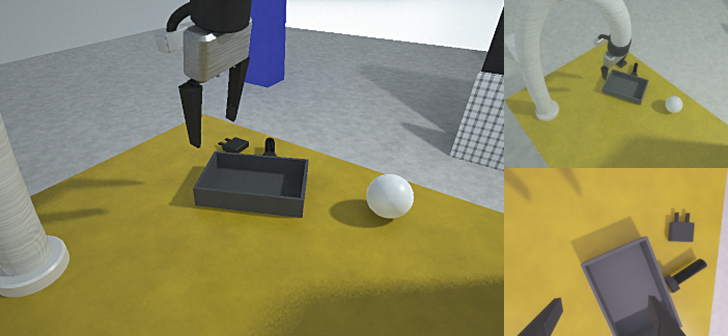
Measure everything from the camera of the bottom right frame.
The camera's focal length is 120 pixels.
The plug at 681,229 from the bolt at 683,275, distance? 8.5 cm
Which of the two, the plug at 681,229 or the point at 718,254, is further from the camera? the point at 718,254
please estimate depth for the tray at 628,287 24.4 cm
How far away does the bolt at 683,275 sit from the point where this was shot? 23.1 cm
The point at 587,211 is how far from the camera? 22.9 cm
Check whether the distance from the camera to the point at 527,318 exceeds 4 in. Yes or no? yes
